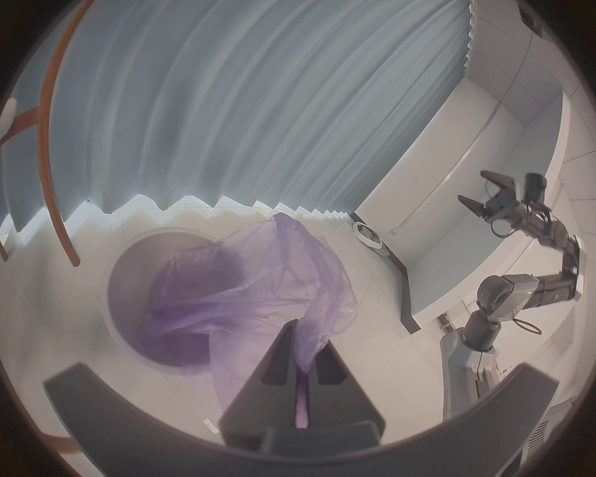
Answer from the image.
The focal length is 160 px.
nearer the camera, point (374, 211) or point (403, 342)	Point (403, 342)
point (182, 174) distance to camera	45.7 cm
larger camera distance point (416, 294) or point (396, 342)	Point (416, 294)
point (422, 120) distance to camera	121.0 cm
line length point (403, 342) to point (182, 174)	140.2 cm
